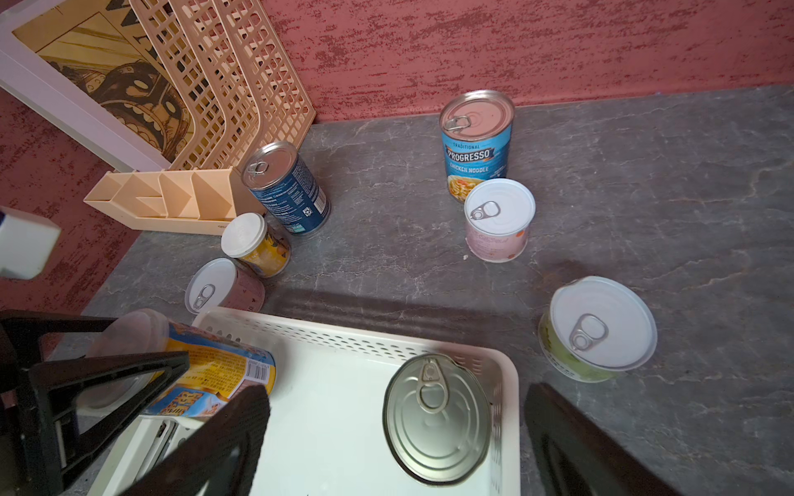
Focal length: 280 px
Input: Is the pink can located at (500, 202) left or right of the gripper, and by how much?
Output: 4.8in right.
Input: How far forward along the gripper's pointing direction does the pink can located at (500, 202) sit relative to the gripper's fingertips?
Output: 9.6in.
